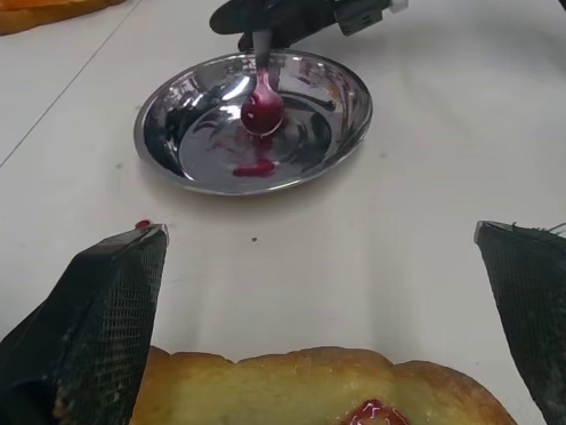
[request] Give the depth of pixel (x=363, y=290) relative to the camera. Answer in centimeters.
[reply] 19.7 cm
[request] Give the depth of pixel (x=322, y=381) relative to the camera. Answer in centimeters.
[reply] 15.3 cm
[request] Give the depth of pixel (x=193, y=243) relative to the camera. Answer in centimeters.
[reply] 22.8 cm
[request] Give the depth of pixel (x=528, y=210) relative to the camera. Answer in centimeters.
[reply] 21.7 cm
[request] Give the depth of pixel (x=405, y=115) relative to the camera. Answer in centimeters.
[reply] 28.0 cm
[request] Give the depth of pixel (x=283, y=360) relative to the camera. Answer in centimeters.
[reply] 16.0 cm
